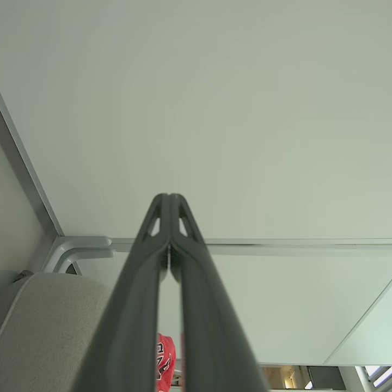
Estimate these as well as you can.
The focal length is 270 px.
From this vantage point, how far off is the point at column 302, row 183, in cm?

74.0 centimetres

Which is more close to camera, the point at column 25, row 335 or the point at column 139, row 194?

the point at column 25, row 335

Depth to the point at column 299, row 24, please. I need it in cm.

52.6 centimetres

